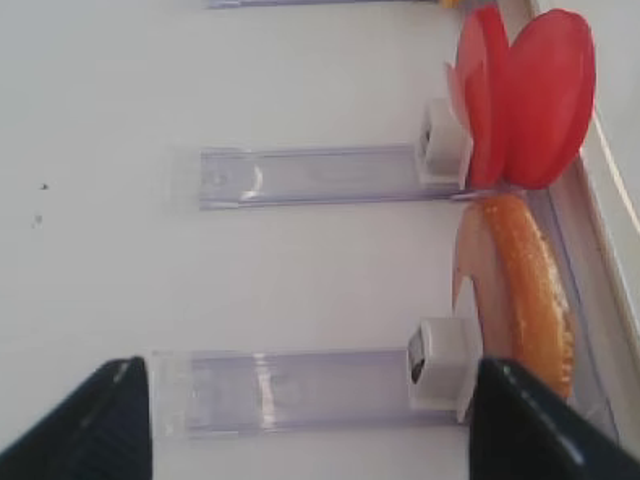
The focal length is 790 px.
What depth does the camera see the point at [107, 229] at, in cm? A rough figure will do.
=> around 38 cm
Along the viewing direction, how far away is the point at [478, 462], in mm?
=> around 116 mm
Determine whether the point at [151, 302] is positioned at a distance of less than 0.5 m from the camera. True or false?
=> true
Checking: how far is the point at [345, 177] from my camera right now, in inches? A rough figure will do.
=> around 16 in
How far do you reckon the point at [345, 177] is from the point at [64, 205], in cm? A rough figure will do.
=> around 14 cm
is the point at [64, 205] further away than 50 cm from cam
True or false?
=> false
